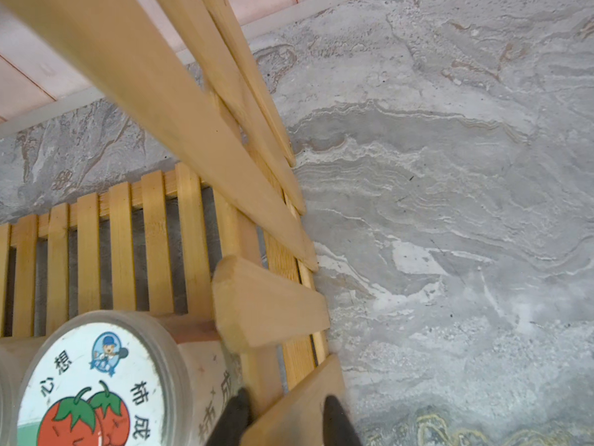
Depth estimate for the spot at pixel (520, 33), please. (Unit: mm) Just the number. 262
Find which of the spot at pixel (413, 132) and the spot at pixel (3, 101) lies farther from the camera. spot at pixel (3, 101)
How far does the camera sit from the spot at pixel (360, 340)? (Unit: mm) Just the number. 227
Find the real distance, not the image one, between the spot at pixel (359, 145) and the spot at pixel (520, 33). (Unit: mm) Just the number. 146
Depth estimate for the spot at pixel (93, 360), please. (Unit: mm) Just the number. 135
From the camera, how far is the spot at pixel (502, 282)? (Unit: mm) Just the number. 220
does the spot at pixel (359, 145) sit further than 200 mm away from the lens
Answer yes or no. Yes
